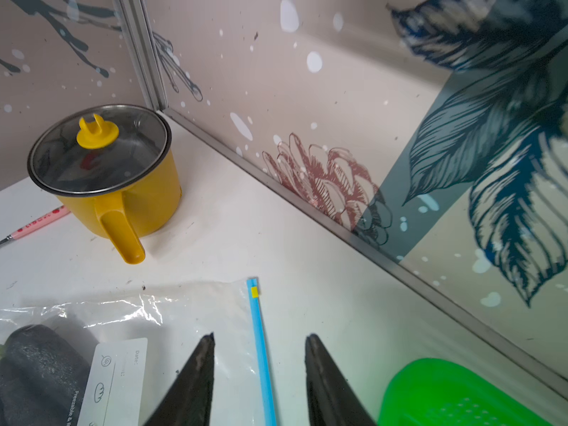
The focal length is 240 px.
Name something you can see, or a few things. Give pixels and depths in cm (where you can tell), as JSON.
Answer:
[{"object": "green plastic basket", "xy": [437, 391], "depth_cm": 24.4}, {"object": "yellow lidded pot", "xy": [141, 206], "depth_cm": 30.4}, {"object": "clear zip-top bag", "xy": [178, 321]}]

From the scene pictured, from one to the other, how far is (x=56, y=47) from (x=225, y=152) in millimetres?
343

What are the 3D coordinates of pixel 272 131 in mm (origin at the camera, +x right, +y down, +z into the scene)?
(-24, -138, 434)

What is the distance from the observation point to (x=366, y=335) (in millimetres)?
334

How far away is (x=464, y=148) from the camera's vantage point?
0.945ft

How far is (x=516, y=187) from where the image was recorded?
0.281 m

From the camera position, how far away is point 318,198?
1.505 feet

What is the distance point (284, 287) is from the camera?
1.160ft

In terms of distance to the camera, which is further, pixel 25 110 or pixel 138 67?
pixel 138 67

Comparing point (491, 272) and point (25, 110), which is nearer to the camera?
point (491, 272)

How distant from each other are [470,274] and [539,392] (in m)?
0.142

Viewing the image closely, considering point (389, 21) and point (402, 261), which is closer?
point (389, 21)

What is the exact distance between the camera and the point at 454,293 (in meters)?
0.397

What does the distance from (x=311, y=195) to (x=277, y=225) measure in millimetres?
96

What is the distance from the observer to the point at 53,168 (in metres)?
0.260

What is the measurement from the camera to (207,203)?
415 mm

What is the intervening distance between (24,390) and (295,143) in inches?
17.81

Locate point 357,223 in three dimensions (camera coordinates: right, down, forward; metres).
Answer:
(0.125, 0.016, 0.435)
